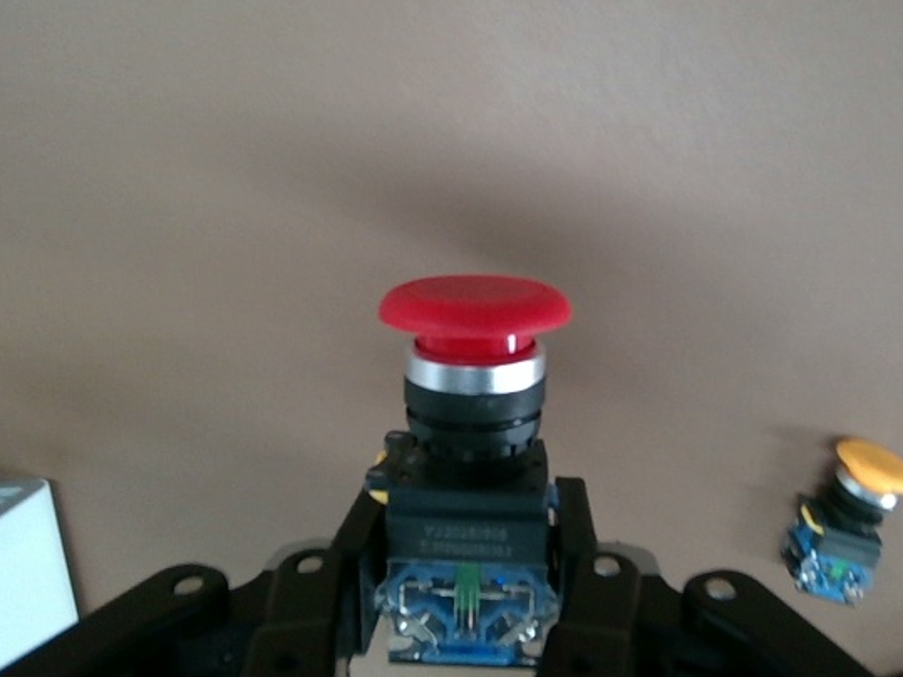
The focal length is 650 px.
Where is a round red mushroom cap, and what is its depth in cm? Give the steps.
Location: (473, 305)
Edge pixels: (381, 319), (568, 319)
Apparent size = 568 - 381 = 187 px
Real size ≈ 3.9 cm
Distance from the camera = focal length × real size / apparent size = 650 × 3.9 / 187 = 13.6 cm
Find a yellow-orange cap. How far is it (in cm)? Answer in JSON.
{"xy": [878, 466], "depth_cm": 32.2}
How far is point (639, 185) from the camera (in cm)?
31.8
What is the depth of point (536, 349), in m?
0.136
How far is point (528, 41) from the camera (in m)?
0.306
